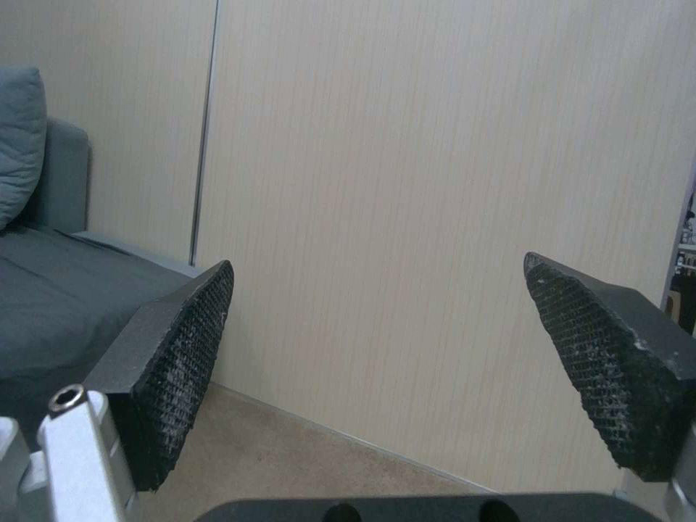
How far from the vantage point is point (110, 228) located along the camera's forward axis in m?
1.202

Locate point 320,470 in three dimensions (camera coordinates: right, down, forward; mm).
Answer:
(-76, 402, 913)

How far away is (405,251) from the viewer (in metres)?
0.983

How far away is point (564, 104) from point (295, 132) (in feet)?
2.317

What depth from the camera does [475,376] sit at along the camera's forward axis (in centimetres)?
96.5

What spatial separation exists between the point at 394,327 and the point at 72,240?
0.965 m

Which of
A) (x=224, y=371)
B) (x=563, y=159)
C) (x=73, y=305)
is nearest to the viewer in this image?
(x=73, y=305)

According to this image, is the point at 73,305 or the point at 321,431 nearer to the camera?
the point at 73,305

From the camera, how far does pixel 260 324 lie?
43.36 inches

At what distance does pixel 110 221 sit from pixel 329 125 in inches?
31.65

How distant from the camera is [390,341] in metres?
1.012

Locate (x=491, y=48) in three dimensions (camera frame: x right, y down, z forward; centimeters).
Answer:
(36.0, -40.9, 89.6)

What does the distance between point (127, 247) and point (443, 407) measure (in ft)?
3.412

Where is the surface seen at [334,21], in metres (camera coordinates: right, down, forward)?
(-0.041, -0.504, 0.981)

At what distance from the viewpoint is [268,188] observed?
1063mm

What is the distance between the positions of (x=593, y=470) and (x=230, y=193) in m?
1.159

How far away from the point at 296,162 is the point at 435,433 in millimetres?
708

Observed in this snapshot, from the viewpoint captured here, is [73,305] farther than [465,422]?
No

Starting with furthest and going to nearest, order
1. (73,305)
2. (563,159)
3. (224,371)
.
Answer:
(224,371), (563,159), (73,305)

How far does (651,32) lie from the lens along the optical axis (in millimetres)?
806

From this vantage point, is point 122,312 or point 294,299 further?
point 294,299

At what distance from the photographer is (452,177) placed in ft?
3.085

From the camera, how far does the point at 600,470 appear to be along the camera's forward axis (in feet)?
2.972
